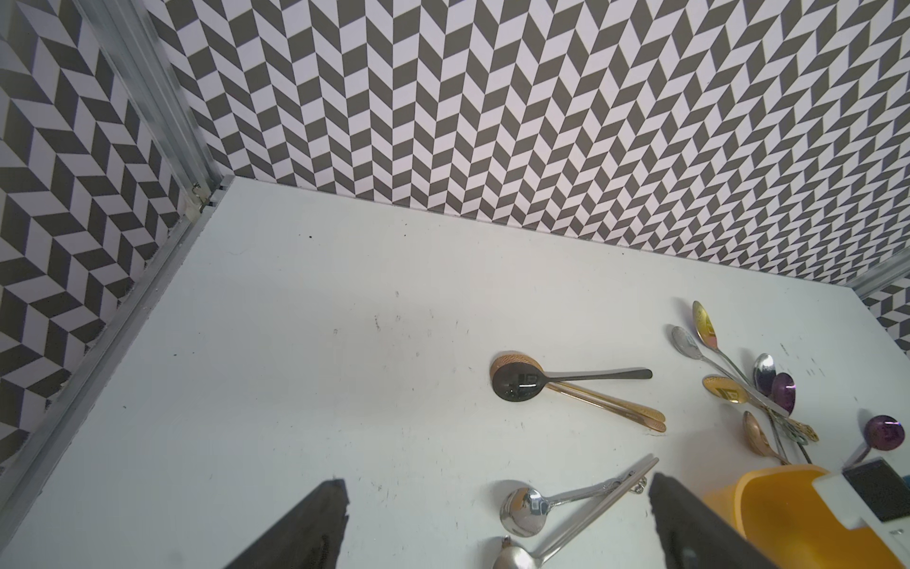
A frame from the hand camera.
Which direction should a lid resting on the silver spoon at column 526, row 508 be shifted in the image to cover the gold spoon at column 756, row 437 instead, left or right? right
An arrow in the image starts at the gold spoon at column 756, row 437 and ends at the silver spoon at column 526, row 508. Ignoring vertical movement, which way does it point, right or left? left
